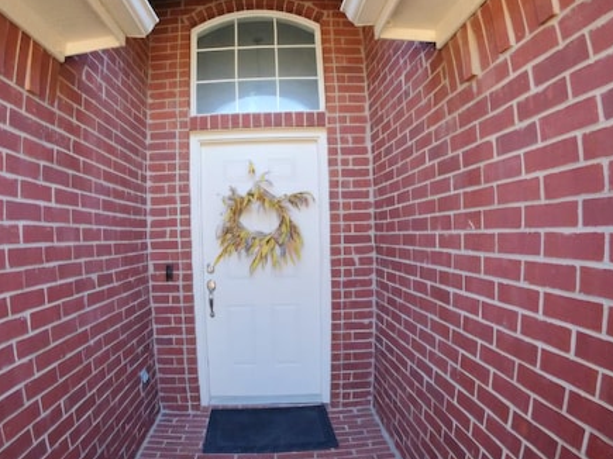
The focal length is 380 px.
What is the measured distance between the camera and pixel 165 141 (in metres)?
2.98

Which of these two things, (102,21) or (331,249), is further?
(331,249)

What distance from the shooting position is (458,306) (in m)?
1.82

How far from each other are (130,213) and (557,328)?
8.15 feet

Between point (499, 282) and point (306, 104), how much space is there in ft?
7.12

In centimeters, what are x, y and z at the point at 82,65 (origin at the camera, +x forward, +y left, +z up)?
(201, 122, 88)

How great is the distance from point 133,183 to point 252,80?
1.30 meters

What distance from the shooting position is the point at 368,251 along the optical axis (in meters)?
3.10

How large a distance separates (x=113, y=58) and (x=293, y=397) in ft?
9.30

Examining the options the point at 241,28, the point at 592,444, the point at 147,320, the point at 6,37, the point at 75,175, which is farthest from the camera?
the point at 241,28

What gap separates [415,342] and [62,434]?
193cm

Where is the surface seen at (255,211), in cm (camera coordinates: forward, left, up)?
(305, 43, 13)

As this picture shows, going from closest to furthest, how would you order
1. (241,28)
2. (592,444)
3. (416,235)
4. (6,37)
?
1. (592,444)
2. (6,37)
3. (416,235)
4. (241,28)

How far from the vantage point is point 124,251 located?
2460mm

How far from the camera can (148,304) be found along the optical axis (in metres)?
2.84

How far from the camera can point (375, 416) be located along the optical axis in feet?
9.48

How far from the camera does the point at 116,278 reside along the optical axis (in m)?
2.29

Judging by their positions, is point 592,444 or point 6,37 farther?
point 6,37

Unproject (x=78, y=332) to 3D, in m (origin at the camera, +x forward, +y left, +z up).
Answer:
(1.75, 1.16, -0.53)

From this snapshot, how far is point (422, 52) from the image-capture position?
2.23 meters

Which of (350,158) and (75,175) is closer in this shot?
(75,175)

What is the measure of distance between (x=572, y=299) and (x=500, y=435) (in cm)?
64

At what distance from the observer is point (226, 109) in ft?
10.1
